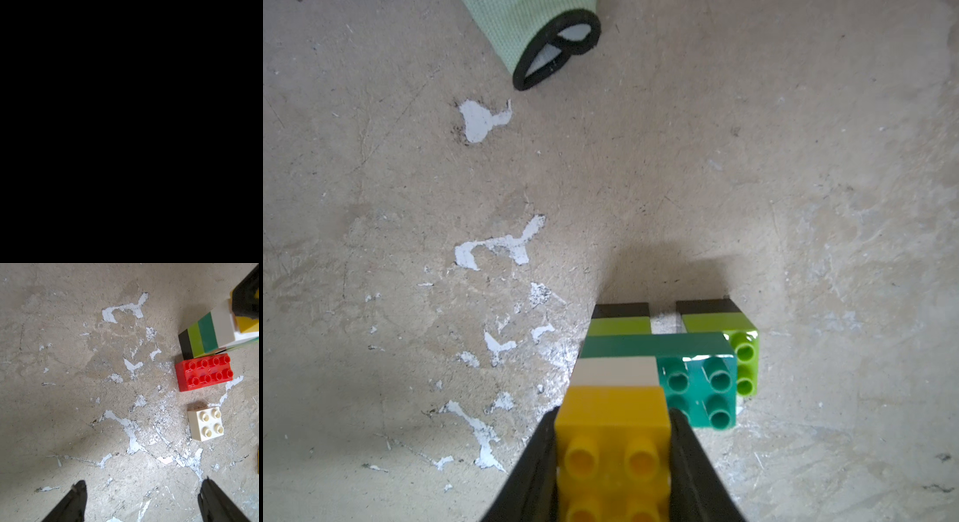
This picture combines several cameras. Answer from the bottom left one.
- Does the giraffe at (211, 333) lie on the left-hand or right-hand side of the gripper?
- right
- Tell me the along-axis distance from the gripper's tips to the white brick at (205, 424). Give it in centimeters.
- about 9.1 cm
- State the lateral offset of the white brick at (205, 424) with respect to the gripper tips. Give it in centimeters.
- 6.5 cm right
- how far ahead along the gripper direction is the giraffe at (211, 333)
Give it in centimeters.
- about 10.2 cm
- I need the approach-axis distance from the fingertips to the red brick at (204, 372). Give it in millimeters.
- about 119 mm
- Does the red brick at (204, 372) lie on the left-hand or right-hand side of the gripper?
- right
